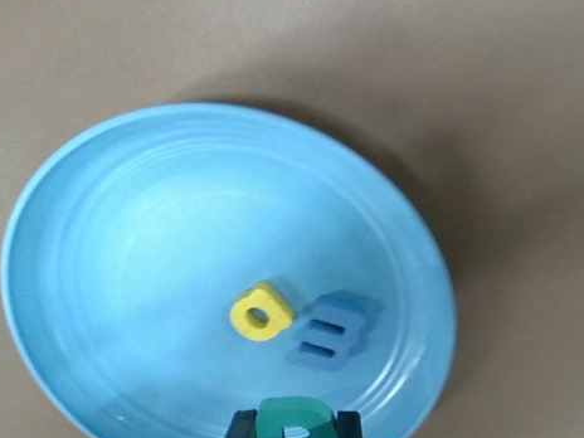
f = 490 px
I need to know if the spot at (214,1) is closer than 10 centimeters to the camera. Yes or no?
no
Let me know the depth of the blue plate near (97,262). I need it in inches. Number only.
9.0
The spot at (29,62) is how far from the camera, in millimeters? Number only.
206
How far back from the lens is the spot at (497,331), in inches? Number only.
8.7
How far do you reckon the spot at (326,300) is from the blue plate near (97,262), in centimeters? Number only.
10.6
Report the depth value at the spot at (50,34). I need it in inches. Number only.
7.9
